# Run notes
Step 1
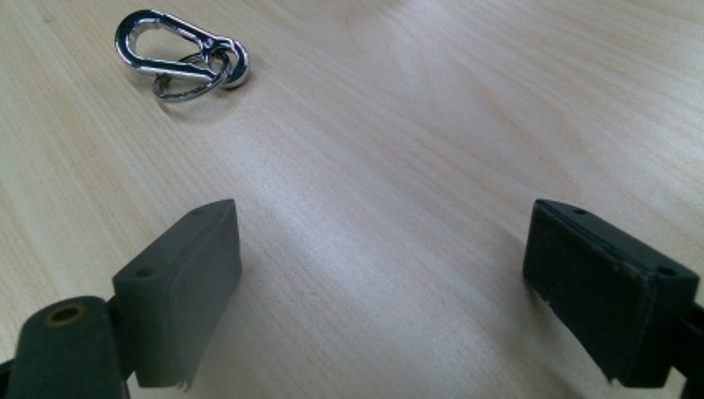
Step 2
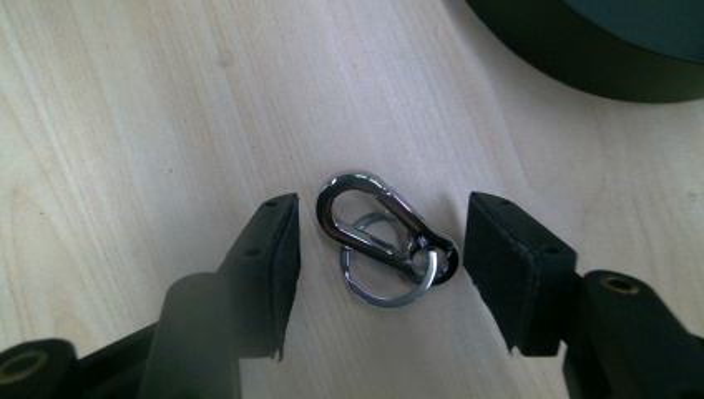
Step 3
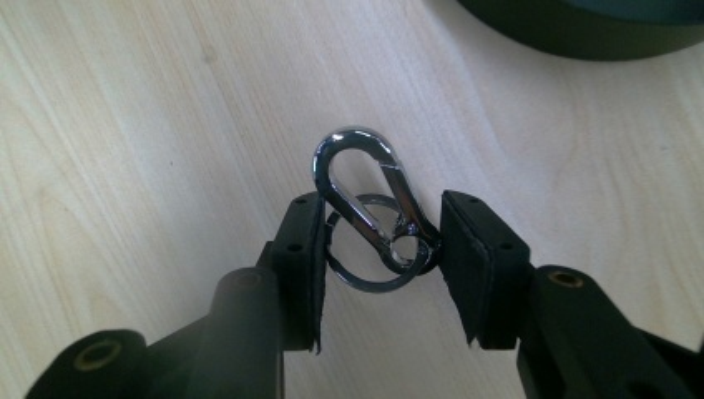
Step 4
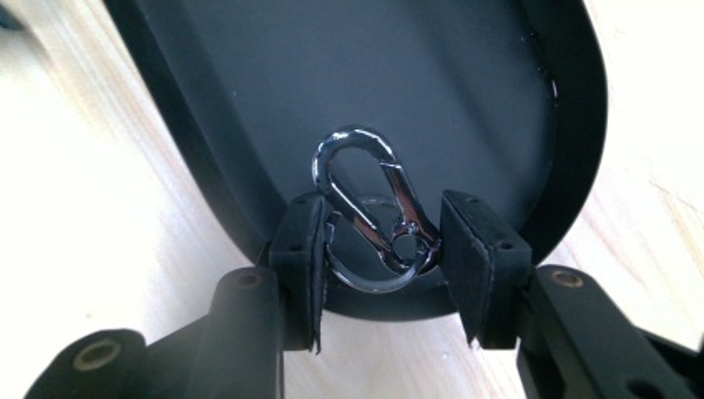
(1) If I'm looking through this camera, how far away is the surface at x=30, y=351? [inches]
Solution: ~6 inches
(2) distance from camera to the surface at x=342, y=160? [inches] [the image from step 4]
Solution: ~6 inches
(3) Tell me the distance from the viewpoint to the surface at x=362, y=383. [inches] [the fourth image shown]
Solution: ~6 inches
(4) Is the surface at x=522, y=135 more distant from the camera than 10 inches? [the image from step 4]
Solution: no
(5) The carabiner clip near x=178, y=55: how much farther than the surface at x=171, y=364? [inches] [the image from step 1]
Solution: ~3 inches
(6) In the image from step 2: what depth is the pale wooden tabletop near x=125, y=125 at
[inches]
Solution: ~5 inches
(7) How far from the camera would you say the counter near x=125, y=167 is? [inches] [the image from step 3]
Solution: ~5 inches
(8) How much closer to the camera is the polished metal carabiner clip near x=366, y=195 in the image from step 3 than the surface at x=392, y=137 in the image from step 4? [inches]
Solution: 2 inches
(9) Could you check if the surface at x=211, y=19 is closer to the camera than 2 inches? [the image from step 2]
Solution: no
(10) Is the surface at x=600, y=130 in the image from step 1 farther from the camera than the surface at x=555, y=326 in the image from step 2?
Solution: yes
